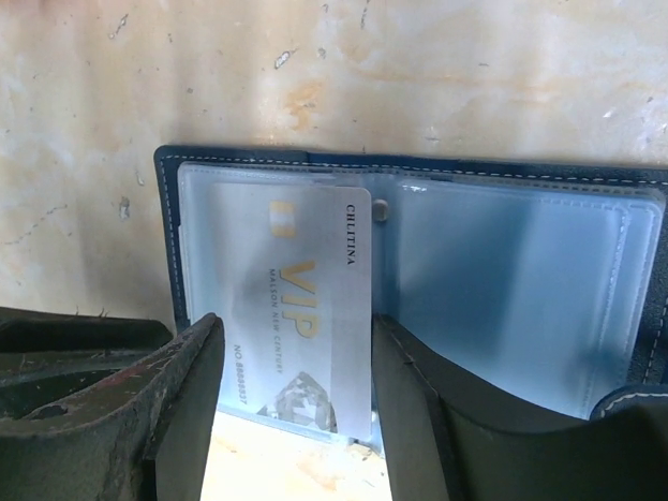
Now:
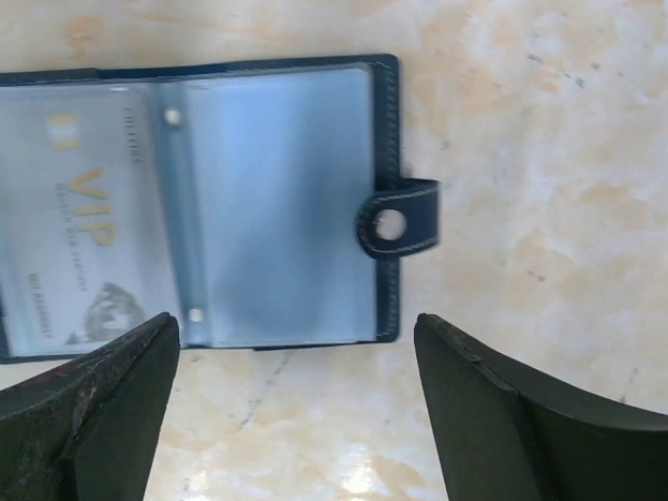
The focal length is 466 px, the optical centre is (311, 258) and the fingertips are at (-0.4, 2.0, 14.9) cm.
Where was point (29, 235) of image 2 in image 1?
[239, 310]
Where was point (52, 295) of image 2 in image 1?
[251, 368]
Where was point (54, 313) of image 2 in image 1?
[250, 384]
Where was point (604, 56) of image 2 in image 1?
out of view
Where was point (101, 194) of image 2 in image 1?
[310, 287]
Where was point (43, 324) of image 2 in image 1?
[240, 390]
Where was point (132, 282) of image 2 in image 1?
[326, 378]
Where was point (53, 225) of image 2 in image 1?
[261, 306]
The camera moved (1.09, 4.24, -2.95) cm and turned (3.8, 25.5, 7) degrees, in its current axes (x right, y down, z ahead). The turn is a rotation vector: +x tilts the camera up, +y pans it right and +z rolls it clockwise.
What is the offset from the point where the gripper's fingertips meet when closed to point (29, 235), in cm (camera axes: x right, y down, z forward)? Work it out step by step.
In image 1: (239, 310)
Lens distortion: small
With the camera's turn undone = (239, 310) rotated by (-3.8, -25.5, -7) degrees = (3, 380)
Parallax in y = 380 - 235 = 145 px
Pixels from centre = 380 - 258 = 122 px
Depth = (focal length * move down - pixels from centre * move ahead) / parallax = (466 * 4.24 - 122 * (-2.95)) / 145 = (1975.84 - (-359.9)) / 145 = 2335.74 / 145 = 16.1 cm
Right of the camera: about -9.9 cm
Down from the camera: about -0.8 cm
From the fingertips = (right, down, depth) - fingertips = (-9.9, -0.8, 16.1) - (-0.4, 2.0, 14.9) = (-9.5, -2.8, 1.2) cm
If I closed now, would that point be between the fingertips? no
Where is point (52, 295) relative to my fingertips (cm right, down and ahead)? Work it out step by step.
In image 1: (251, 368)
Lens distortion: small
With the camera's turn undone = (251, 368) rotated by (-3.8, -25.5, -7) degrees = (27, 446)
Parallax in y = 446 - 295 = 151 px
Pixels from centre = 446 - 258 = 188 px
Depth = (focal length * move down - pixels from centre * move ahead) / parallax = (466 * 4.24 - 188 * (-2.95)) / 151 = (1975.84 - (-554.6)) / 151 = 2530.44 / 151 = 16.8 cm
Right of the camera: about -9.5 cm
Down from the camera: about 1.4 cm
From the fingertips = (right, down, depth) - fingertips = (-9.5, 1.4, 16.8) - (-0.4, 2.0, 14.9) = (-9.1, -0.6, 1.9) cm
If I closed now, would that point be between the fingertips? no
